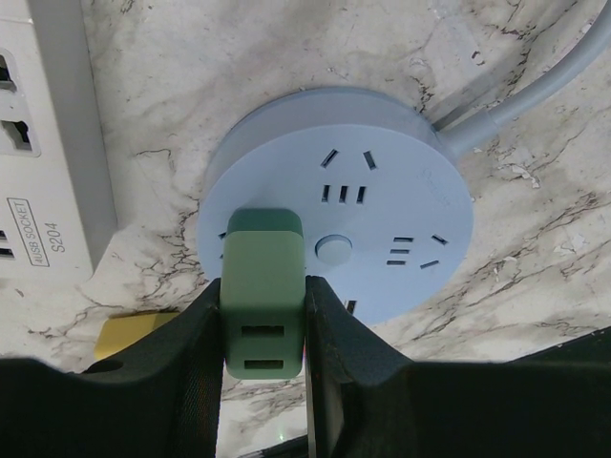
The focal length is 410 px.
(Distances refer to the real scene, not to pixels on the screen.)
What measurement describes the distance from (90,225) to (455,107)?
0.482ft

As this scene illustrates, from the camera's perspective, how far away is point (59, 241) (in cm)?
15.2

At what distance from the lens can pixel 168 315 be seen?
22.5 centimetres

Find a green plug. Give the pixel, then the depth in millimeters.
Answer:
(263, 286), 122 millimeters

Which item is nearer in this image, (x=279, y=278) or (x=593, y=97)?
(x=279, y=278)

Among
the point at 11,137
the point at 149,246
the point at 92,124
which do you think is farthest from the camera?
the point at 149,246

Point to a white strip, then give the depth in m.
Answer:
(4,134), 0.123 m

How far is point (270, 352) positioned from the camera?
0.13 meters

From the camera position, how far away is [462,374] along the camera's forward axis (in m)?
0.03

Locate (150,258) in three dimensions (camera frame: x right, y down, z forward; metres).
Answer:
(-0.077, 0.014, 0.202)

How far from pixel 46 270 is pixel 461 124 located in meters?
0.17

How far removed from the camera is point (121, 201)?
0.18 m

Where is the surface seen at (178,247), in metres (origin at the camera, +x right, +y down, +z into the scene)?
(-0.062, 0.009, 0.198)

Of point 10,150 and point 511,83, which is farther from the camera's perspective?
point 511,83

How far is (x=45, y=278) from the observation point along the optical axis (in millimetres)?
163

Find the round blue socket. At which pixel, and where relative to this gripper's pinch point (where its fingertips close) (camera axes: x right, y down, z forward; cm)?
(376, 191), offset (3.8, -3.4, -0.2)

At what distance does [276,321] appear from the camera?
12.0 cm

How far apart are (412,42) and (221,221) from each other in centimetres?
9.1

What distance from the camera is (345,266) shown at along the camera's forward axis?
170 mm

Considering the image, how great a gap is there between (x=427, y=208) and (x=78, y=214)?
0.413 feet
